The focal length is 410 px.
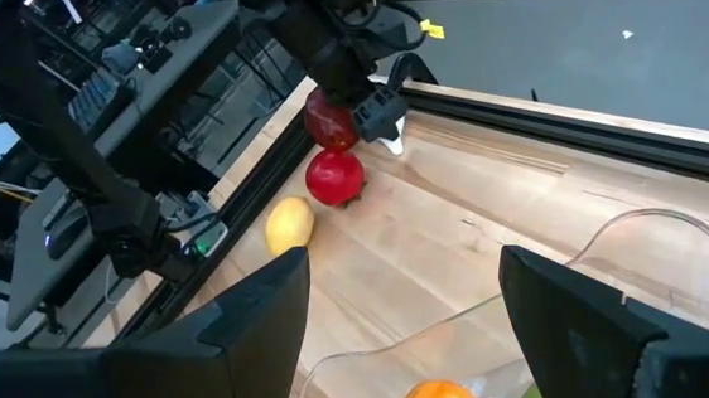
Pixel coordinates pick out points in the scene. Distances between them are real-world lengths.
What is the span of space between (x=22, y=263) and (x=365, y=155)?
896mm

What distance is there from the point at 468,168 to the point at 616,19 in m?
1.57

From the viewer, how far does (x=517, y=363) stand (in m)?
0.30

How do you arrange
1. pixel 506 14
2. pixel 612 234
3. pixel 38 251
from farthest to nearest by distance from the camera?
pixel 506 14 > pixel 38 251 > pixel 612 234

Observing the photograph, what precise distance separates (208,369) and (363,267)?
0.40m

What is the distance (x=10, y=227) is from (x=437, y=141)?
3.13 m

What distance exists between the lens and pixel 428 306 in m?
0.37

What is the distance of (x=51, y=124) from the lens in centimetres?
41.5

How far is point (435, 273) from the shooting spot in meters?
0.39

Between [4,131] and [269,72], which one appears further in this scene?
[269,72]

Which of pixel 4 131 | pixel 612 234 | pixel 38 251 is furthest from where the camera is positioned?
pixel 4 131

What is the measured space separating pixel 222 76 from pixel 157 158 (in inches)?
110.26

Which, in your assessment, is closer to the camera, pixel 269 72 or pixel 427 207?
pixel 427 207

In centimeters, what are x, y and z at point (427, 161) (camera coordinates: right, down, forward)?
(8.5, -4.3, 47.4)

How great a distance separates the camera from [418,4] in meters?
2.53

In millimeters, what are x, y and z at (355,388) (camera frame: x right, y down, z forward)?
(1, 172, 372)

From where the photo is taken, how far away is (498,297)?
338 millimetres

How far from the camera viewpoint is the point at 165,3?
119.7cm

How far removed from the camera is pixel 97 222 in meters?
0.50

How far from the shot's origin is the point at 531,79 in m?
1.63

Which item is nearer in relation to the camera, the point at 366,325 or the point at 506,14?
the point at 366,325

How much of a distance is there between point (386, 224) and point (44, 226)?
0.93 meters

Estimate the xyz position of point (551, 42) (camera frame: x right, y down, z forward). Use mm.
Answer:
(833, -662, 1675)
